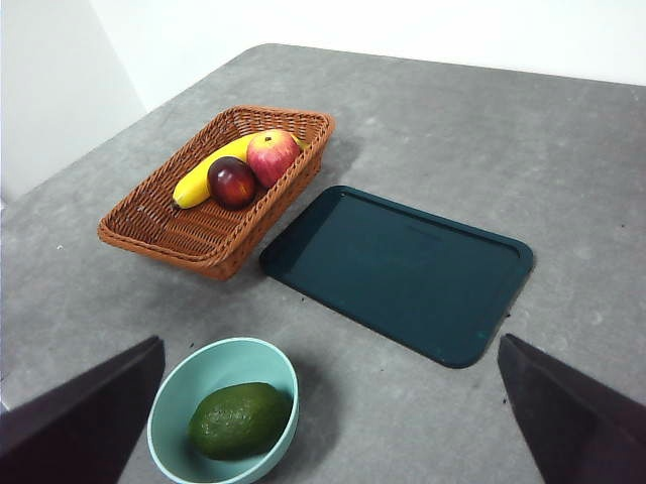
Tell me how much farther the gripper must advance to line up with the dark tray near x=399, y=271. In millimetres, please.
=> 333 millimetres
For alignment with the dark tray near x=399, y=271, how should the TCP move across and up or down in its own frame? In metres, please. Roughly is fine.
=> right 0.07 metres / down 0.13 metres
